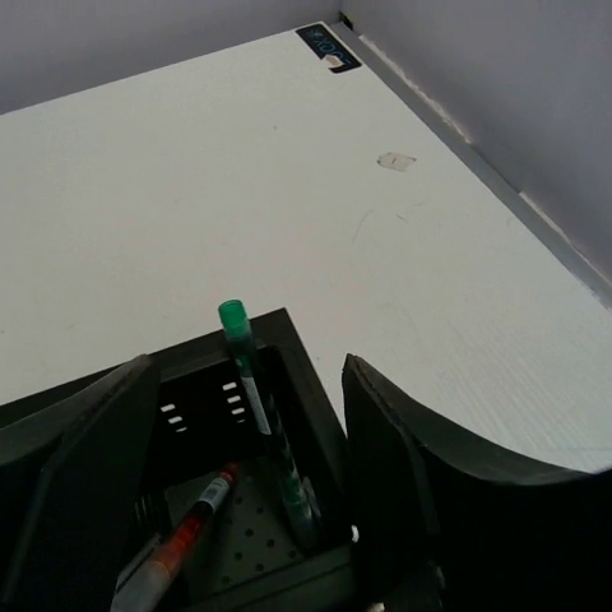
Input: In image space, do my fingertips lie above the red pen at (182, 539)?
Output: Yes.
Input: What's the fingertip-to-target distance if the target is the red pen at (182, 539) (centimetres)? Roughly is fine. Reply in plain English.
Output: 8 centimetres in a straight line.
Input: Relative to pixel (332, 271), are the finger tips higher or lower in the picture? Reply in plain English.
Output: In the picture, the finger tips appear lower than pixel (332, 271).
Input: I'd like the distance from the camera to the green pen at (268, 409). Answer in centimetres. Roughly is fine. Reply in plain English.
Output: It's 20 centimetres away.
